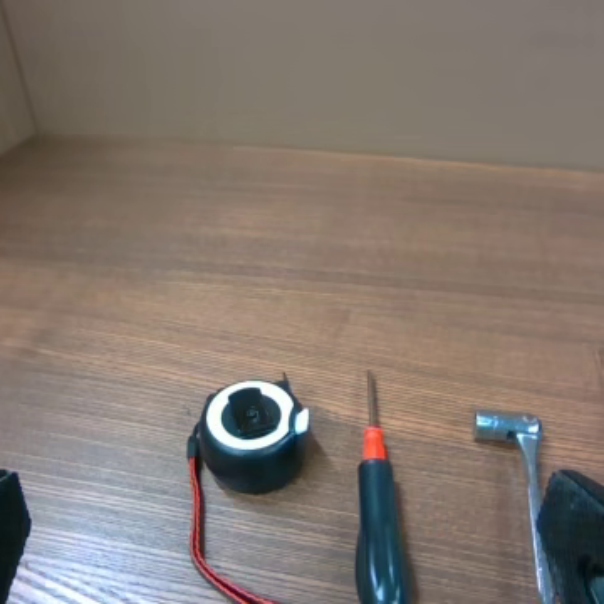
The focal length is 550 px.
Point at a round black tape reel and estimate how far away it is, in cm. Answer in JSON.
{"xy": [255, 418], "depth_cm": 27.2}
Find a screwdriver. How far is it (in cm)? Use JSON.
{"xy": [381, 572], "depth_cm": 22.2}
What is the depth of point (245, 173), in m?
0.581
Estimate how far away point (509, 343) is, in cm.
35.6
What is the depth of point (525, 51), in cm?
50.7
